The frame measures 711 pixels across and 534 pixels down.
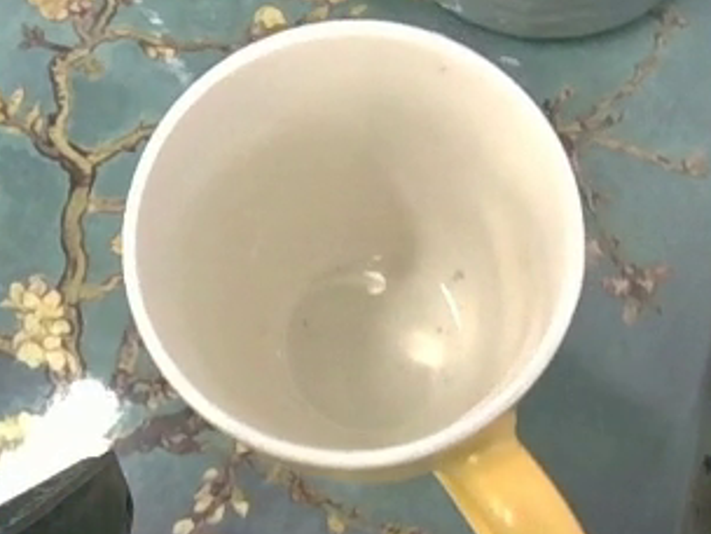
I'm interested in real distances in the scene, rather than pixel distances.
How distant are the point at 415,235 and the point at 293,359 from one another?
4.7 cm

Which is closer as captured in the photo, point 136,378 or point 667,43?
point 136,378

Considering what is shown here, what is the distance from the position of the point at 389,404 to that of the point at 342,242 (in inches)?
1.77

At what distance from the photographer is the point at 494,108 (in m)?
0.19

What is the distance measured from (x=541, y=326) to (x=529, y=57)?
138 mm

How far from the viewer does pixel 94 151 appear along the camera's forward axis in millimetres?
296

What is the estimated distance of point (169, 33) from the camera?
1.004ft

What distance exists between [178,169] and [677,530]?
0.16m

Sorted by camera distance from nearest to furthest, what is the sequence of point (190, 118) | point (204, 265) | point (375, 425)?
point (190, 118) → point (204, 265) → point (375, 425)

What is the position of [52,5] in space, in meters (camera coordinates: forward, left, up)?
(0.311, 0.088, 0.076)

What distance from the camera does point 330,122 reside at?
8.25 inches

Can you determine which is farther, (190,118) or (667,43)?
(667,43)

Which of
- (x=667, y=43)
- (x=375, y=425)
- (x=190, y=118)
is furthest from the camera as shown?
(x=667, y=43)

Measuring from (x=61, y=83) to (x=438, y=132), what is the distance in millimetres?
141

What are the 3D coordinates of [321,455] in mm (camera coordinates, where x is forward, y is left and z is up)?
(166, 5, -31)

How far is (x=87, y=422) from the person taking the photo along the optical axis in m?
0.27

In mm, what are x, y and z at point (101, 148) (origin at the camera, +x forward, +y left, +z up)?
(296, 71, 33)

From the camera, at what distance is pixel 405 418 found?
265 mm

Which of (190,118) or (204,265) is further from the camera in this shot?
(204,265)

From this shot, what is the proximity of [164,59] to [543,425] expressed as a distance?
0.15 metres

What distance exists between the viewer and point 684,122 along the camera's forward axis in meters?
0.29

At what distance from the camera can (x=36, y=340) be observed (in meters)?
0.28

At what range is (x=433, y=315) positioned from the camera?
26.7 centimetres
